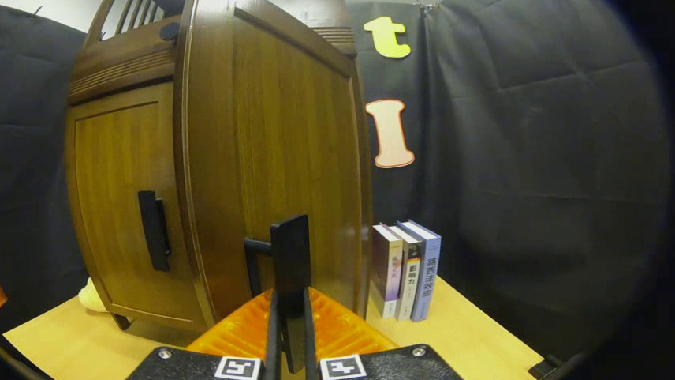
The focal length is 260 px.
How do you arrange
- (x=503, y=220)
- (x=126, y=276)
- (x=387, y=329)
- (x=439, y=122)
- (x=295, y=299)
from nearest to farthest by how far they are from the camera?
(x=295, y=299) < (x=126, y=276) < (x=387, y=329) < (x=503, y=220) < (x=439, y=122)

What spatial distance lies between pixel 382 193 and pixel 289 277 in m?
1.000

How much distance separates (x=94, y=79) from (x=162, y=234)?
35.4 cm

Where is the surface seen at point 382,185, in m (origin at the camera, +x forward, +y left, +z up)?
(1.104, -0.197, 0.022)

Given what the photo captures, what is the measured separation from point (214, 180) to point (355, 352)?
12.6 centimetres

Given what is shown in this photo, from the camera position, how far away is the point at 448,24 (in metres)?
0.834

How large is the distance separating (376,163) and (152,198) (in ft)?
3.011

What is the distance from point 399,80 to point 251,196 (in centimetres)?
110.7

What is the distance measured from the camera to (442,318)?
512 millimetres

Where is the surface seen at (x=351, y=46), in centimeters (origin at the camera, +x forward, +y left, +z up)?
(32.7, -3.1, 24.3)

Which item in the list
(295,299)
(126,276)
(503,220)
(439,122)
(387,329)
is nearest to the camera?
(295,299)

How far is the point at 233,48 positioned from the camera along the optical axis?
0.139 meters

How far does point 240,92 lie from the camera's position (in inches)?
5.86

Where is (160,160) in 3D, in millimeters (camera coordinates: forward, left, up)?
(305, 259, 47)

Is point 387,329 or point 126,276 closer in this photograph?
point 126,276

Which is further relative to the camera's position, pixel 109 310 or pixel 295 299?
pixel 109 310

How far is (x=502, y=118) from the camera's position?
0.674 metres

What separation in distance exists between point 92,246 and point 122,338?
276 mm

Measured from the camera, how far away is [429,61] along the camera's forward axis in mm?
1013

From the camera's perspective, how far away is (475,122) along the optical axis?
787 mm

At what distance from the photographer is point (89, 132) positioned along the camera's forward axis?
270mm

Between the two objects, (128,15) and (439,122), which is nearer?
(128,15)

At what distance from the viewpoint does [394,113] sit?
1.060m
